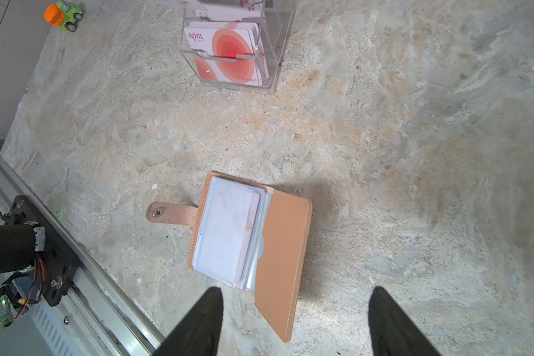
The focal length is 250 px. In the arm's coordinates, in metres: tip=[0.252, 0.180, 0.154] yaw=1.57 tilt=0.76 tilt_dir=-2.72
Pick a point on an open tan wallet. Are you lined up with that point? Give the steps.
Open tan wallet: pixel (281, 250)
Spot straight below the gripper: (351, 250)
Gap right in the picture ≈ -0.055 m
Gap up in the picture ≈ 0.000 m
Picture right, in the arm's axes = (cos(yaw), sin(yaw)) = (cos(1.57), sin(1.57)) = (0.001, 1.000)
Picture up, in the arm's axes = (-sin(yaw), cos(yaw)) = (-1.000, 0.001)
Move = gap right · picture right + gap up · picture up = -0.055 · (0.001, 1.000) + 0.000 · (-1.000, 0.001) = (0.000, -0.055) m
New position = tip + move = (0.252, 0.180) + (0.000, -0.055) = (0.252, 0.125) m
Distance to move = √(0.000² + (-0.055)²) = 0.055 m
Lined up (within 0.02 m)? 0.055 ≥ 0.02, so no
